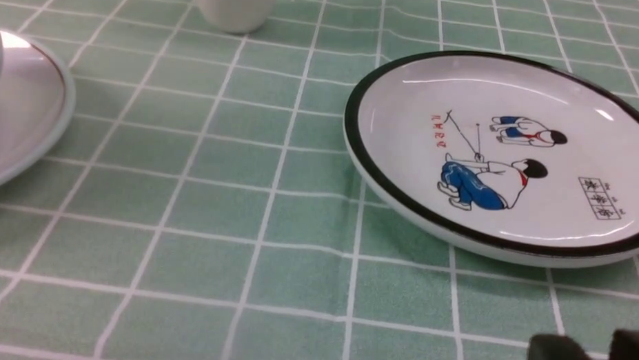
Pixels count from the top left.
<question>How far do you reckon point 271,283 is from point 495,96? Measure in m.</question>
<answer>0.217 m.</answer>
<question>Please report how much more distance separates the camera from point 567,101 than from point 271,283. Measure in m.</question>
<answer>0.123 m.</answer>
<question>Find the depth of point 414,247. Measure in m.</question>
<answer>0.316 m.</answer>
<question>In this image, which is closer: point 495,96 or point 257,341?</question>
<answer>Point 257,341.</answer>
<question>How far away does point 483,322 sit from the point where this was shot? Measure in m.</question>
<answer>0.281 m.</answer>
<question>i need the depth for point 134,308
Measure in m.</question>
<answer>0.274 m.</answer>
